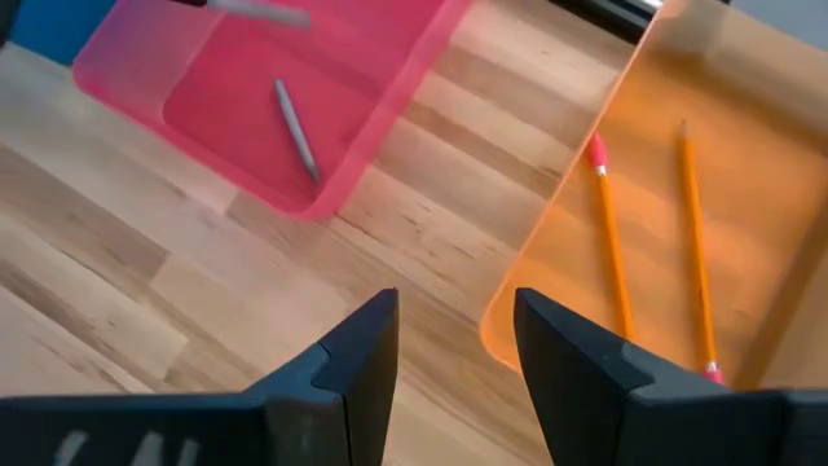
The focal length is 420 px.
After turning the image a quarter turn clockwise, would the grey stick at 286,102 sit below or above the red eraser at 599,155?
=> above
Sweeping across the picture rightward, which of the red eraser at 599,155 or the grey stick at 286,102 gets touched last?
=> the red eraser
